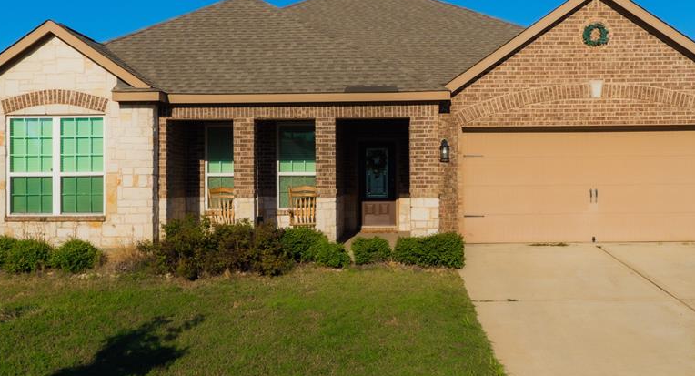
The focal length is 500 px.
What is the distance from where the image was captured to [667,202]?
34.4 ft

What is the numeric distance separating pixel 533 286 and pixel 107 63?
8.82m

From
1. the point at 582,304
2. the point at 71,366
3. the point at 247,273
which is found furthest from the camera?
the point at 247,273

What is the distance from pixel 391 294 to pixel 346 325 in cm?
136

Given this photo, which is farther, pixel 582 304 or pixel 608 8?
pixel 608 8

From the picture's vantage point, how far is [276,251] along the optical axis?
29.0 ft

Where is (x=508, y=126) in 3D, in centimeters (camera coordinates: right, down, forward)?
(344, -133, 1046)

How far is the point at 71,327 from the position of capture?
21.3 feet

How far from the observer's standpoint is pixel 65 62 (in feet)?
32.6

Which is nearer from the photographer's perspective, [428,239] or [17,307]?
[17,307]

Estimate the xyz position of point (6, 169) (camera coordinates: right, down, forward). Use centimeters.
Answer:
(-670, -37, 1003)

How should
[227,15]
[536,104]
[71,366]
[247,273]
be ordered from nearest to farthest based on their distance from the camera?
[71,366] → [247,273] → [536,104] → [227,15]

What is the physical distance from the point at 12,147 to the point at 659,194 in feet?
44.1

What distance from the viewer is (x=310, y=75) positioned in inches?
406

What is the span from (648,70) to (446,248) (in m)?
5.95

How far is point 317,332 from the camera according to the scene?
236 inches

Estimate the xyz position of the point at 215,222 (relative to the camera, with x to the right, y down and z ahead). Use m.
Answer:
(-2.61, 0.68, 9.97)

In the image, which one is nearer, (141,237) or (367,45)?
(141,237)

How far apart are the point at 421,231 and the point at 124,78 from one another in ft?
21.5

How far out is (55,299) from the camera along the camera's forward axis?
24.9ft

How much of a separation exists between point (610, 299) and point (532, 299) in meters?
1.14

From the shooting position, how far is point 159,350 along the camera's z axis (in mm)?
5712

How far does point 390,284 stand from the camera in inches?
312
